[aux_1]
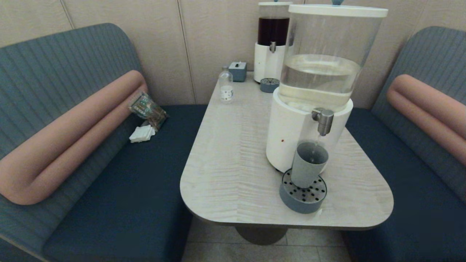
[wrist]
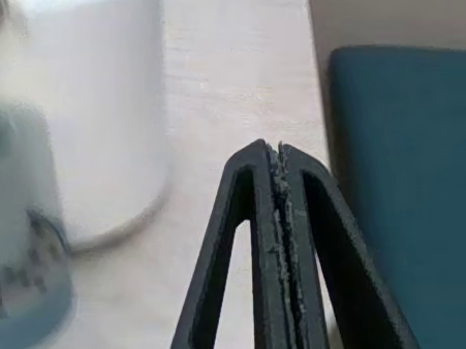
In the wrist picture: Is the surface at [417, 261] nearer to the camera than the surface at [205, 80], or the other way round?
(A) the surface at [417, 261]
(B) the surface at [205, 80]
(B)
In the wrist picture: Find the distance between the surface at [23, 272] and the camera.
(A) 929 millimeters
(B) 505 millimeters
(B)
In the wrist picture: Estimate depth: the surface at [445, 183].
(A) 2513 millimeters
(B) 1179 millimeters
(B)
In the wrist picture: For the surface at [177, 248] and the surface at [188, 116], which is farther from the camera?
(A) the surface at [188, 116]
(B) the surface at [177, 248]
(A)
